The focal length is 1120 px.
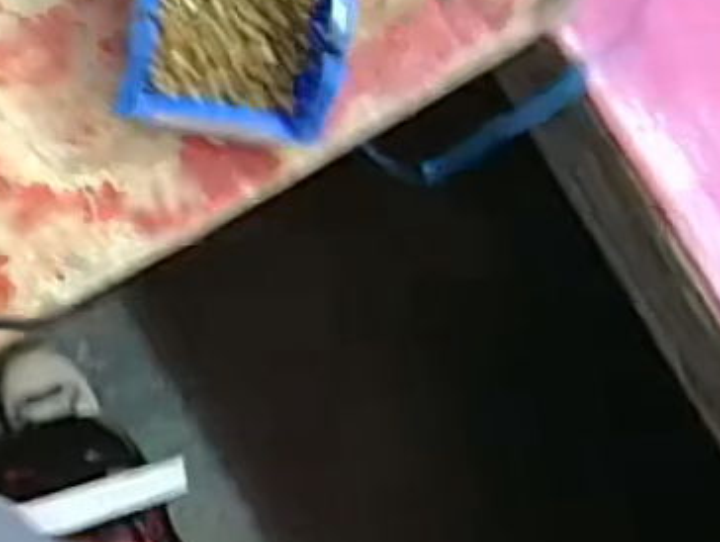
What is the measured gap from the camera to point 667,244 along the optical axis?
2.167ft

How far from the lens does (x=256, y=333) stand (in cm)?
145.9

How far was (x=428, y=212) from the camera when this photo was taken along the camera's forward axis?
1.225m

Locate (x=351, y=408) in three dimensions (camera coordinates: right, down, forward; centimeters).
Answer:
(-1.5, 16.4, 140.5)

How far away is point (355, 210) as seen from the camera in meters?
1.311

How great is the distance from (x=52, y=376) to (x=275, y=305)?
305mm

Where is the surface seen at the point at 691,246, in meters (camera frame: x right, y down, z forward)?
(0.178, -0.016, 0.661)

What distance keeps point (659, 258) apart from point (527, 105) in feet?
0.364

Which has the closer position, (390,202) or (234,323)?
(390,202)

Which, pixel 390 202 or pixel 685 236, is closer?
pixel 685 236

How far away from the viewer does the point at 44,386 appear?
1.265 meters

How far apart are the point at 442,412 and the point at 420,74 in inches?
30.00

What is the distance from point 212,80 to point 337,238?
81.9 cm

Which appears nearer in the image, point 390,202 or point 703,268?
point 703,268

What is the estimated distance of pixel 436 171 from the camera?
0.756 metres

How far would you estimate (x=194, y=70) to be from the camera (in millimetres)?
524

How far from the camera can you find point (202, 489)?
132.3 cm

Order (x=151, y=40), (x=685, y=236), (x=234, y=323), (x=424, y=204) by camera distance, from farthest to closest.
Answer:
(x=234, y=323), (x=424, y=204), (x=685, y=236), (x=151, y=40)

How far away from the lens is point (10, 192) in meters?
0.534

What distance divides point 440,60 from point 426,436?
0.800m

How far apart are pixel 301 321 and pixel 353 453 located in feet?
0.557

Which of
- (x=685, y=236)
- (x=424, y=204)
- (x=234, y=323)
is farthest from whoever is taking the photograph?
(x=234, y=323)

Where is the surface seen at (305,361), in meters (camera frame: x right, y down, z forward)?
(-0.070, 0.111, 1.436)
